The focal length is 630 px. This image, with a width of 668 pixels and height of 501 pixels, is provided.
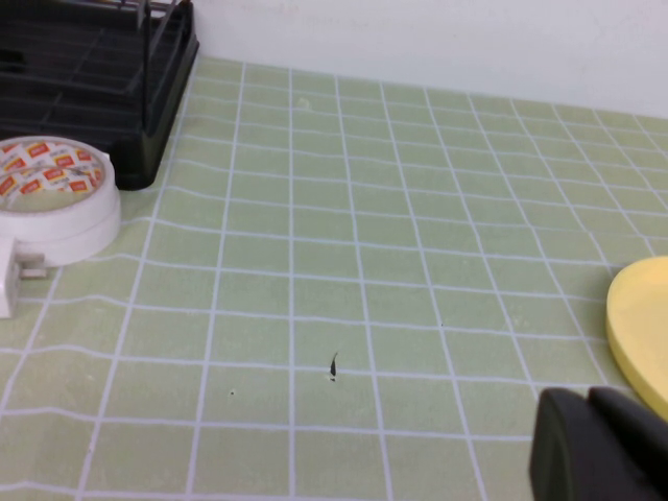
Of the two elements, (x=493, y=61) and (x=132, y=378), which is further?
(x=493, y=61)

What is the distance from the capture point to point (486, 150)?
1.836 feet

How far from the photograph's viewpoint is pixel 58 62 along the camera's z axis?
53.3 centimetres

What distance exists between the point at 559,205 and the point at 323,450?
308 millimetres

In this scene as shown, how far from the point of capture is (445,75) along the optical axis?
65.8 cm

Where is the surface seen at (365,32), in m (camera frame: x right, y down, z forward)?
(0.033, -0.229, 0.631)

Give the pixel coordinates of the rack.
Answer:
(125, 73)

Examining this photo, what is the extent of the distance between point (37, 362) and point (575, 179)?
1.454ft

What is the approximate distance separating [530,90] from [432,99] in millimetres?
128

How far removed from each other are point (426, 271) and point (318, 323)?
0.303 feet

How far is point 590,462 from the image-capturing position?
8.8 centimetres

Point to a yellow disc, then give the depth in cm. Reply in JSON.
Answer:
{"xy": [642, 329], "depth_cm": 42.2}

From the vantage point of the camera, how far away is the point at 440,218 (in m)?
0.474

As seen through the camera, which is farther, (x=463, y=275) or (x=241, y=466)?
(x=463, y=275)

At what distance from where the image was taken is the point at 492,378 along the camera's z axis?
370 millimetres

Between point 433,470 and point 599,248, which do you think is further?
point 599,248

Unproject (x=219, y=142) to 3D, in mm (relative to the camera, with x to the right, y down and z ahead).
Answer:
(-88, -95, 495)

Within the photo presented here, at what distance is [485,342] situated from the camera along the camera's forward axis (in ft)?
1.279

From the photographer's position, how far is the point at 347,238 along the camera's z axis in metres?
0.438
